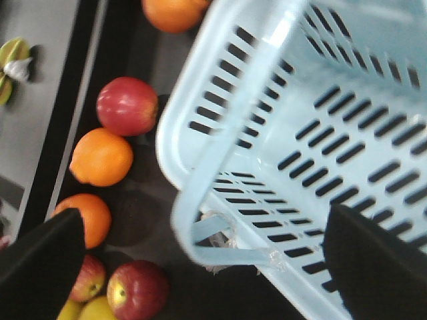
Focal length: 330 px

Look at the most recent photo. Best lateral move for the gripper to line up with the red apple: left.
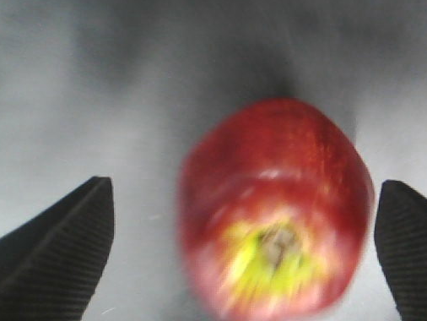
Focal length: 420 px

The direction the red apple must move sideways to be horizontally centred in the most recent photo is left.
